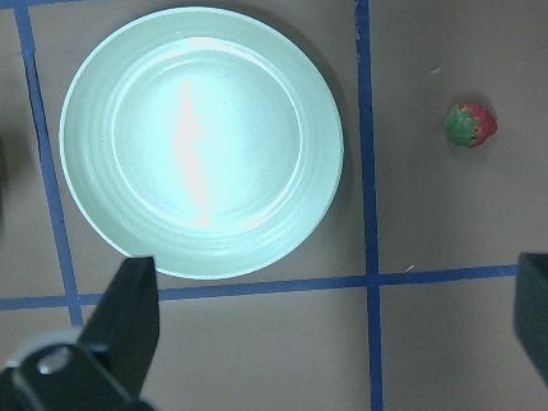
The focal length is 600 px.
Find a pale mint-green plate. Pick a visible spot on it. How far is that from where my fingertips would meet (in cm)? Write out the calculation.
Where the fingertips would meet: at (336, 268), depth ≈ 15.9 cm
Pale mint-green plate: at (201, 132), depth ≈ 43.2 cm
Forward = object depth − fingertip depth = 43.2 − 15.9 = 27.3 cm
Right of the fingertips ≈ -7.8 cm
Down from the fingertips ≈ -3.2 cm
Total distance = √(forward² + right² + down²) = √(27.3² + (-7.8)² + (-3.2)²) = 28.6 cm
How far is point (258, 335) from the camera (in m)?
0.483
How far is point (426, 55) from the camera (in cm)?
42.6
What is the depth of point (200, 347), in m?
0.486
